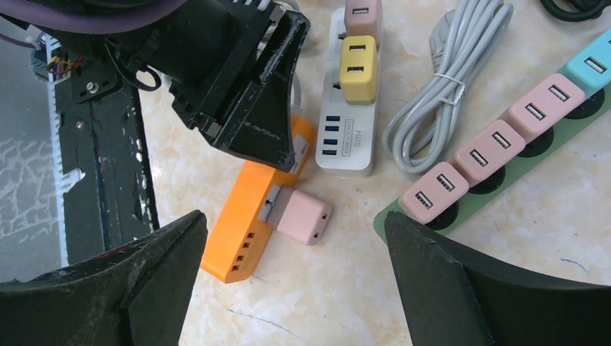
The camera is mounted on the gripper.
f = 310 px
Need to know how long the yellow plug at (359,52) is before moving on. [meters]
around 0.052 m
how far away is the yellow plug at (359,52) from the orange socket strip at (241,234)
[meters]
around 0.174 m
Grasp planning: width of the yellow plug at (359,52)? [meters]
around 0.028 m
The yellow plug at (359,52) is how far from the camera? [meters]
around 0.236 m
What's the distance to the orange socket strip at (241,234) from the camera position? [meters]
around 0.262 m
